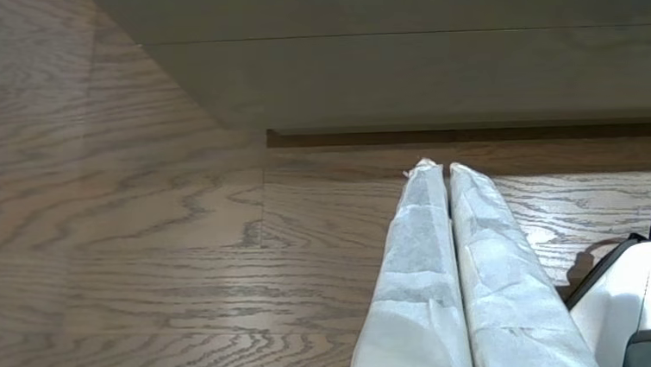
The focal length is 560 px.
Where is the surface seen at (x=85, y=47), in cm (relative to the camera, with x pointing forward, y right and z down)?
(101.2, -39.7, -22.7)

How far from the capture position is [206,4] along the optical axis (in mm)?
543

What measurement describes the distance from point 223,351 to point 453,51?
54.1cm

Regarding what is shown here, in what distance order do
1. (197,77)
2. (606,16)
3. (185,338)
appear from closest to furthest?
1. (606,16)
2. (197,77)
3. (185,338)

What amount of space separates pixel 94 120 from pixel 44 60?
14.7cm

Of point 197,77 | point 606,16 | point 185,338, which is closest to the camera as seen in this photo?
point 606,16

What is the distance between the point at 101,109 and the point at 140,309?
33.7 cm

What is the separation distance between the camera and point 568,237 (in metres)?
0.808

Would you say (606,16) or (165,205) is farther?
(165,205)

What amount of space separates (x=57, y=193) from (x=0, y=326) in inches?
8.55

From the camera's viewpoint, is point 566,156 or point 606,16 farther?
point 566,156

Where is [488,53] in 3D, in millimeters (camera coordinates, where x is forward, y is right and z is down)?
(610, 180, -144)

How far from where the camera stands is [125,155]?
37.37 inches

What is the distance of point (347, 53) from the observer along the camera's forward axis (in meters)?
0.621

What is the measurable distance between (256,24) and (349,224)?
38.0cm

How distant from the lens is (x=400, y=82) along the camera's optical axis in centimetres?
68.2

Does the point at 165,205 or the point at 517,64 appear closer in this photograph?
the point at 517,64

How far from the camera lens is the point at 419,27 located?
566 millimetres

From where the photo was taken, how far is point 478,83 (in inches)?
26.71

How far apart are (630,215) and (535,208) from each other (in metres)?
0.145

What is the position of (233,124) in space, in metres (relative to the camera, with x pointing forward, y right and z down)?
(0.820, -0.127, -0.082)

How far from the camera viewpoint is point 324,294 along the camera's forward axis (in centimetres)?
84.4

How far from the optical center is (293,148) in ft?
2.982
